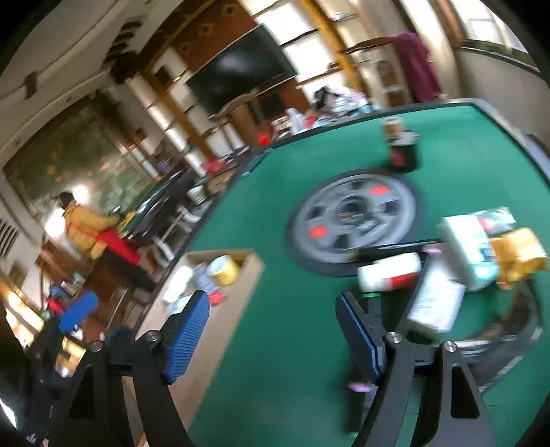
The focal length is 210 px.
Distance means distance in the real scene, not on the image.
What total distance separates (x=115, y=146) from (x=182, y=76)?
1.563 metres

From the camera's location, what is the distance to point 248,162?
74.4cm

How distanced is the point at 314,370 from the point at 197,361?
0.590ft

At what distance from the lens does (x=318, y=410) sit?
148 millimetres

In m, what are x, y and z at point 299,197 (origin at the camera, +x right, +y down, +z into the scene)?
(0.054, -0.079, 0.412)

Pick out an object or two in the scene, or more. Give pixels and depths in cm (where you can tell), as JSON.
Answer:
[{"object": "yellow packet", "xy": [519, 254]}, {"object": "black cable", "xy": [509, 330]}, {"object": "small dark red bottle", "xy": [400, 148], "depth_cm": 26.9}, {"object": "yellow tin", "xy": [223, 271], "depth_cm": 32.4}, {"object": "round grey dial", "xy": [354, 220], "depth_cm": 29.1}, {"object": "cardboard tray", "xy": [241, 296], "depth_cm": 28.3}]

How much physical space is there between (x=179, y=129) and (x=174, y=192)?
1.586 m

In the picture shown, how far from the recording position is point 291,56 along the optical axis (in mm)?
1536

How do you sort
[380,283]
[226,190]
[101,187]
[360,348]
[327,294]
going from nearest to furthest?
[360,348]
[380,283]
[327,294]
[226,190]
[101,187]

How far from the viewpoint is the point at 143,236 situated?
1.480 meters

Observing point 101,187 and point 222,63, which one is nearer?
point 222,63

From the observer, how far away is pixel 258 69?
163.8 cm

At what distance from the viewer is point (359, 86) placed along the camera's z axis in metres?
1.522

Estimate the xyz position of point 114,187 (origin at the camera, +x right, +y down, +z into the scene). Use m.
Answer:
(-2.368, -0.755, 2.459)

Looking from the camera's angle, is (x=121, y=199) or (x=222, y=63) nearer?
(x=222, y=63)

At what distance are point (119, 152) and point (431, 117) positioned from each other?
12.149 ft

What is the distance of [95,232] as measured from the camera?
127.9 cm

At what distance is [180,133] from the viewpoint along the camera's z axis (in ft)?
8.768
